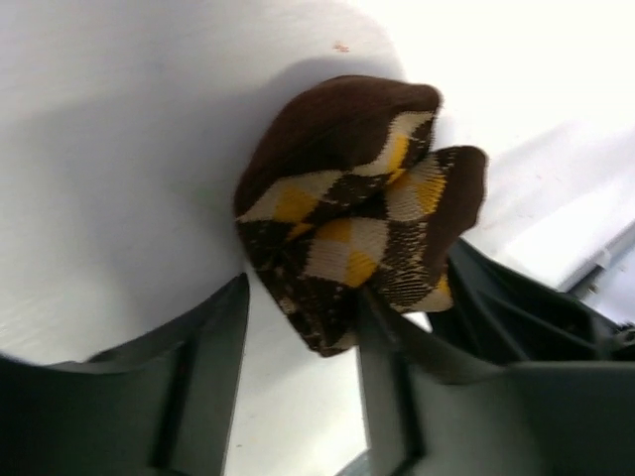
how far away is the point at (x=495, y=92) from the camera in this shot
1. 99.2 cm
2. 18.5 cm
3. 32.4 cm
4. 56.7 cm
2. 18.5 cm
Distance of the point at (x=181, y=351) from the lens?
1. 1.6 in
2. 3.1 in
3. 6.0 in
2. 3.1 in
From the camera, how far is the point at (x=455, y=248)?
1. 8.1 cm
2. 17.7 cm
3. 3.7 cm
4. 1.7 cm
2. 17.7 cm
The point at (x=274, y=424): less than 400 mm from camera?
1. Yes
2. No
1. Yes
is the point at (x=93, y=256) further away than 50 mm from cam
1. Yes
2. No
1. Yes
